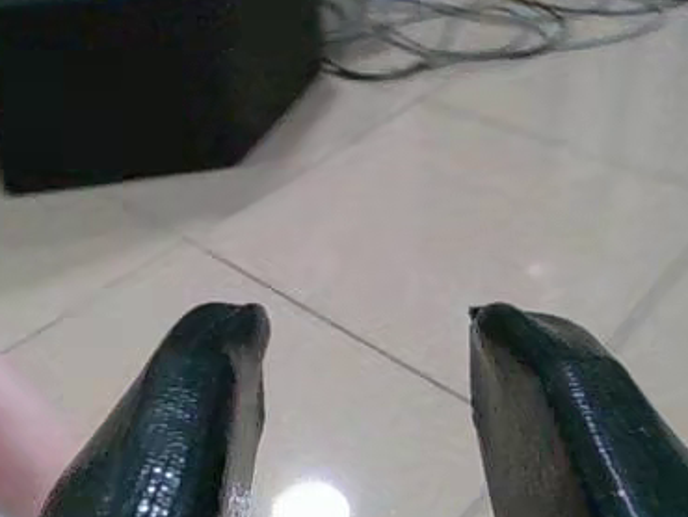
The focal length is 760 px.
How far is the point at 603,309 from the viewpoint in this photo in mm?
904

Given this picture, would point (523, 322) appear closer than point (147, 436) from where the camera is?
No

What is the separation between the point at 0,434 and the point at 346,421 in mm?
406

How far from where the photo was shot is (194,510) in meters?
0.059

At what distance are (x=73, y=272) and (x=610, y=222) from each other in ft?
2.335

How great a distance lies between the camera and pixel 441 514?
2.342ft

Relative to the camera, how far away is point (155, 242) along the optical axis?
1022 mm

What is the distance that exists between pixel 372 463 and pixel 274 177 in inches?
20.37

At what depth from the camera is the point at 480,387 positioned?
10.2 cm

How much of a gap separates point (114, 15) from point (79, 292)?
366 mm

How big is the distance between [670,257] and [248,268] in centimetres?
53.1

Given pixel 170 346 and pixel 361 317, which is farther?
pixel 361 317

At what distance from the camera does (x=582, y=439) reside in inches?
2.66

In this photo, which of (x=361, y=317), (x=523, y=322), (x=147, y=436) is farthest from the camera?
(x=361, y=317)

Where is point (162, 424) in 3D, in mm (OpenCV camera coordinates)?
(-16, 14, 65)

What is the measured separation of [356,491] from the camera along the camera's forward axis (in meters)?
0.734

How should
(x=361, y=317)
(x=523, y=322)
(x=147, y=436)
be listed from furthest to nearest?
(x=361, y=317), (x=523, y=322), (x=147, y=436)

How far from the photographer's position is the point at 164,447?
0.206 ft

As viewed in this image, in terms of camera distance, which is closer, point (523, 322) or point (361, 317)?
point (523, 322)

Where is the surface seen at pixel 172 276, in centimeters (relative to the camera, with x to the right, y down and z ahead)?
(-22.1, 2.3, 96.7)

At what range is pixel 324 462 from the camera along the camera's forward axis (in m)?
0.761

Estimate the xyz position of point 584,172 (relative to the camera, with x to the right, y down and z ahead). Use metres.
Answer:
(0.348, -0.125, 1.116)
